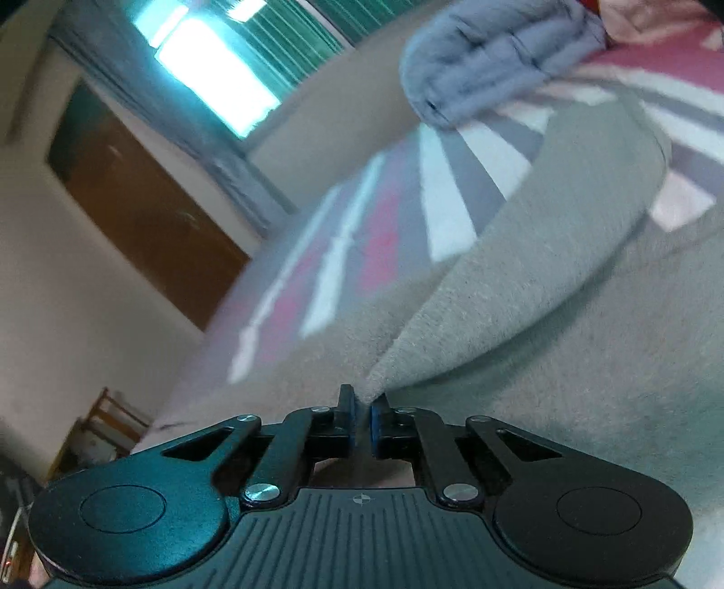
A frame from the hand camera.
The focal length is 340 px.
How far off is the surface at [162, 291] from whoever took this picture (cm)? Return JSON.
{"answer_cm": 209.7}
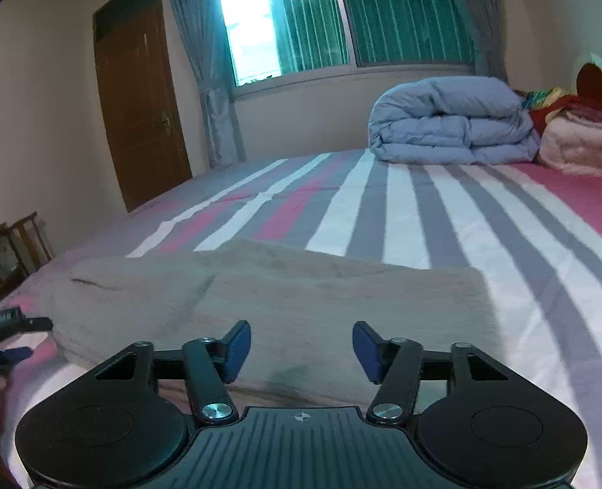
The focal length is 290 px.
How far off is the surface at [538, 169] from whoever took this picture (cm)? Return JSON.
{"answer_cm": 56.9}
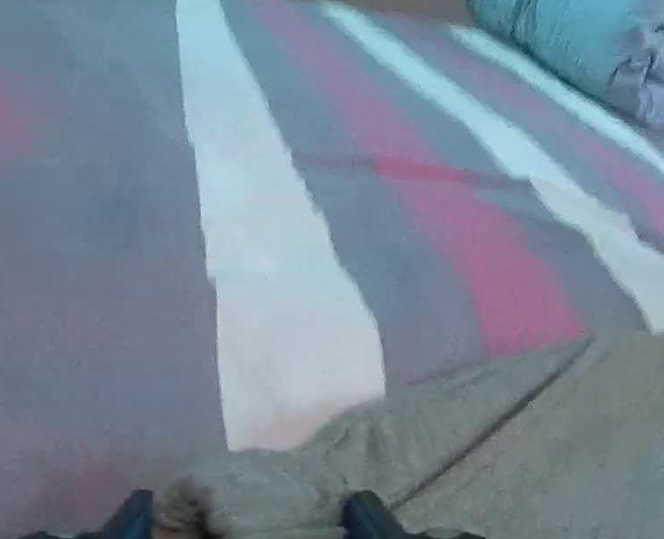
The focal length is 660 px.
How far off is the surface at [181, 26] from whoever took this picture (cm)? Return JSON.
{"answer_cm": 56.7}
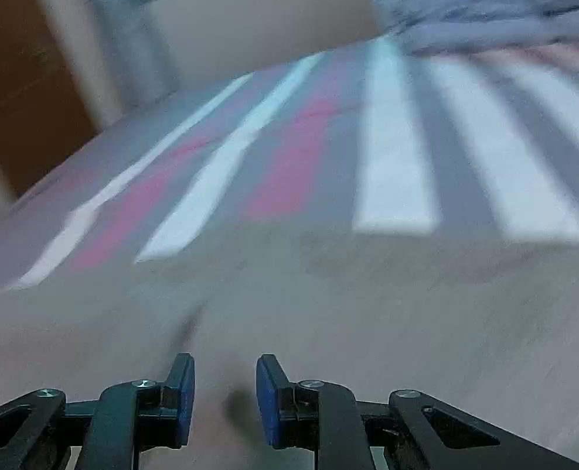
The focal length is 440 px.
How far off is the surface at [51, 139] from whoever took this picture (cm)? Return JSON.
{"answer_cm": 185.8}
